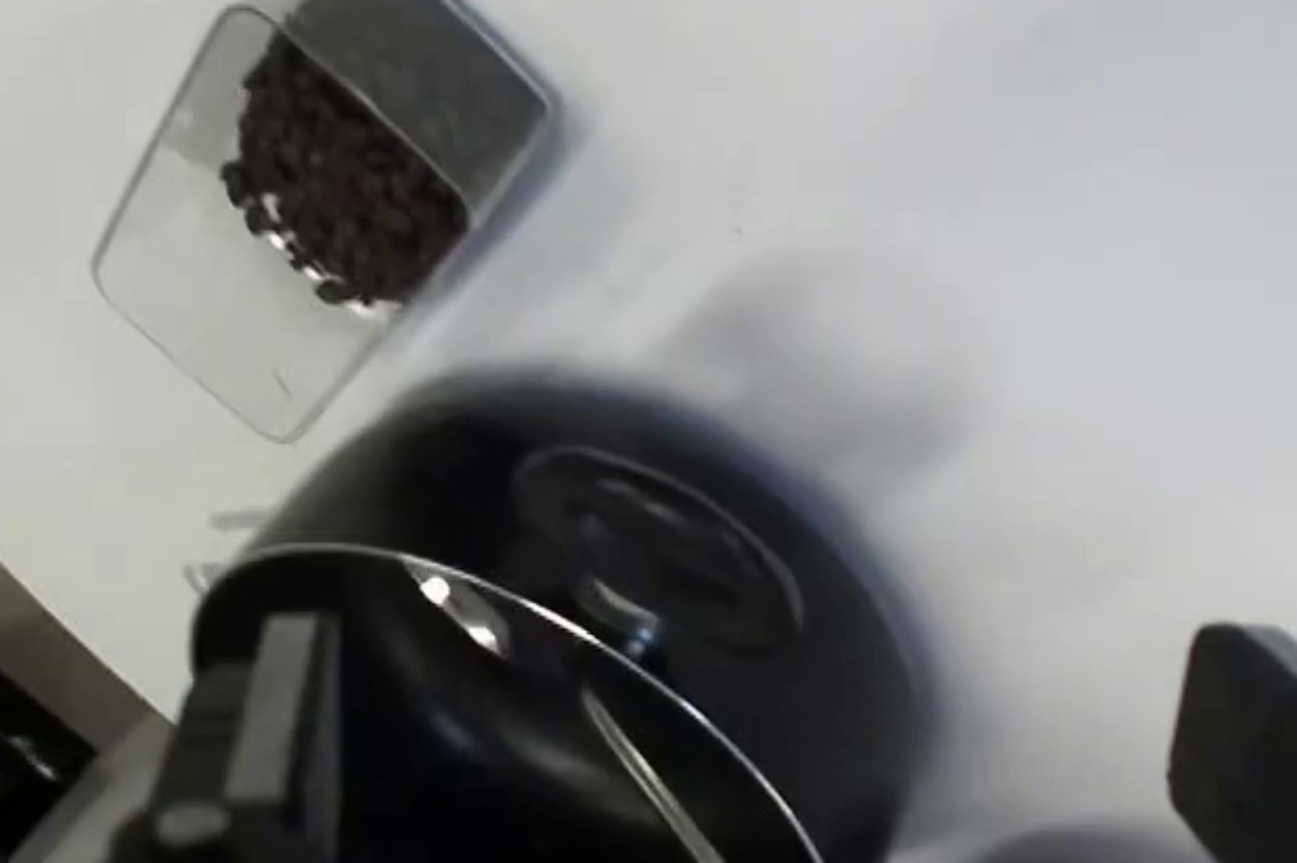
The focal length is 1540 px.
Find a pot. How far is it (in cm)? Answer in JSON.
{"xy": [604, 826], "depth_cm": 63.8}
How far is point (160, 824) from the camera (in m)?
0.115
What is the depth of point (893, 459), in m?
0.467
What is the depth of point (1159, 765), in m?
0.497
